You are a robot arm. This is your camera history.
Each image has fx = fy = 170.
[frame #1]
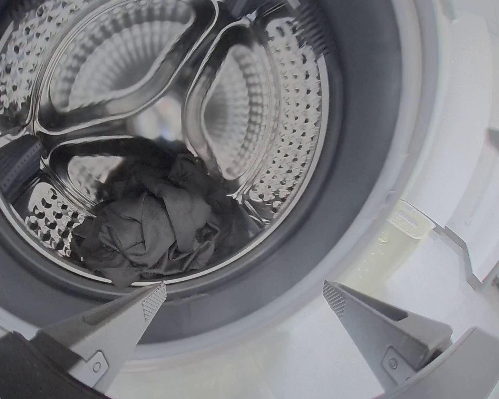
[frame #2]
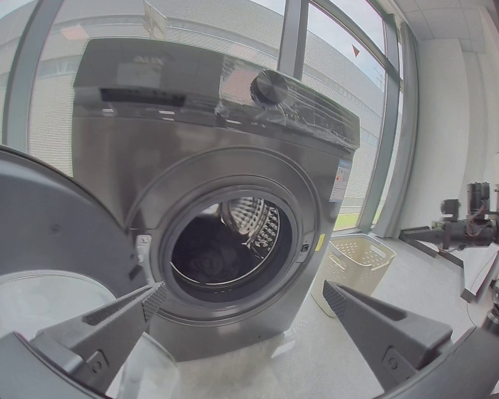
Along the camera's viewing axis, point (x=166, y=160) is 22cm out.
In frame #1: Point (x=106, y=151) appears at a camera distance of 24cm.
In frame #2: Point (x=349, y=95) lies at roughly 114cm from the camera.
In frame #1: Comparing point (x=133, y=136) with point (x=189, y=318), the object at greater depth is point (x=133, y=136).
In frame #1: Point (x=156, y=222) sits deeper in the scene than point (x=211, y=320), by 3cm.
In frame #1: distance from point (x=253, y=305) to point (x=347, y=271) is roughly 15cm
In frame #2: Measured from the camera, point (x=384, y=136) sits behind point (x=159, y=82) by 133cm.
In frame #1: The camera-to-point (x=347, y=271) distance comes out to 21cm.
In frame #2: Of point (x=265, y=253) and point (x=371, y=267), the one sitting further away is point (x=371, y=267).
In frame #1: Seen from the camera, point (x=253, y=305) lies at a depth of 16cm.
